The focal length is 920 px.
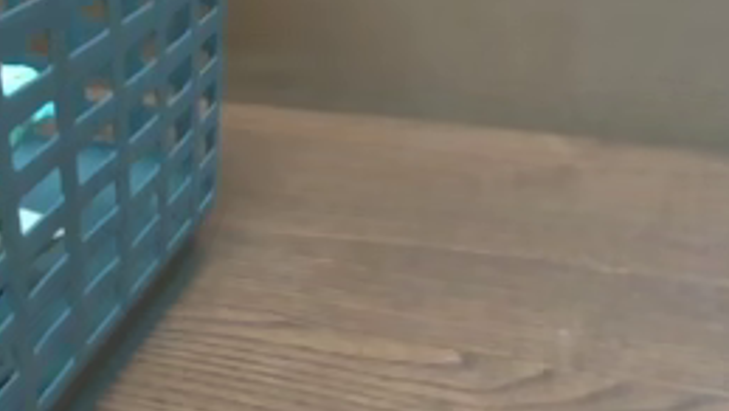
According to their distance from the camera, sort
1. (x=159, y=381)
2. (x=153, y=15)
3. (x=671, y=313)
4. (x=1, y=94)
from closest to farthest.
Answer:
(x=1, y=94) → (x=153, y=15) → (x=159, y=381) → (x=671, y=313)

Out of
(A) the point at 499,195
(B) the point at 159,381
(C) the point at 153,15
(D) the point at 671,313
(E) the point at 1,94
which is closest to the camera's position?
(E) the point at 1,94

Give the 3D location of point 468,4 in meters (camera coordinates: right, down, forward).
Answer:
(0.066, -0.131, 0.607)

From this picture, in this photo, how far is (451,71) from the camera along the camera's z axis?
0.630m

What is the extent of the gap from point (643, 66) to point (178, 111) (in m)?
0.332

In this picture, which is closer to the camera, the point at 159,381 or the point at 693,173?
the point at 159,381

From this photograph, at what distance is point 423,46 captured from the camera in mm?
628

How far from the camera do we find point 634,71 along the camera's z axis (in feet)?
1.957

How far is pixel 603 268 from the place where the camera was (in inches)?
18.37

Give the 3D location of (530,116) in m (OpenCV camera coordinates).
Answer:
(0.109, -0.059, 0.629)

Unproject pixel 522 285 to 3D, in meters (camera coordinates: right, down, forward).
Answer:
(0.075, 0.039, 0.452)

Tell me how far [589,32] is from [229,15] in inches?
9.81

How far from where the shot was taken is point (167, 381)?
380mm

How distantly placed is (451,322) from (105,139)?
17.8 centimetres

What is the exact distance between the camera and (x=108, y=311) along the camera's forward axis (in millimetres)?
371

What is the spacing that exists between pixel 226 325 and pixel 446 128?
25.6 centimetres

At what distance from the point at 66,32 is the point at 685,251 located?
336mm

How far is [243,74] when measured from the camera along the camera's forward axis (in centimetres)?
67.4

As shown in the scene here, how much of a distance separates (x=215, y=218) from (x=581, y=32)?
0.263 meters

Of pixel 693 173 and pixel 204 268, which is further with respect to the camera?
pixel 693 173

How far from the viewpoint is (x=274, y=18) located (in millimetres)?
649

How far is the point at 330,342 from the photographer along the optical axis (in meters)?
0.408

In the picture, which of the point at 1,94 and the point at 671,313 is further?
the point at 671,313
